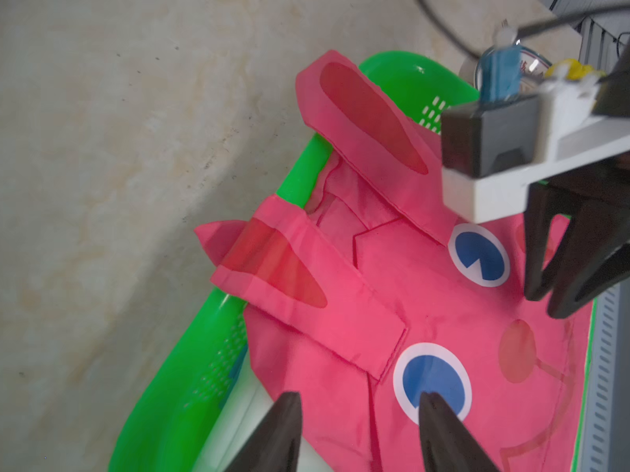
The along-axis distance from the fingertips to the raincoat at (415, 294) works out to 3.5 inches.
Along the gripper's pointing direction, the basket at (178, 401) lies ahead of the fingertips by 1.0 inches.
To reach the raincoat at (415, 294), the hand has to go right.
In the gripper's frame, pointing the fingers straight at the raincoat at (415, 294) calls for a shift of 1.8 inches to the right and 0.9 inches down.
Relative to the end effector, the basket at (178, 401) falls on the left.
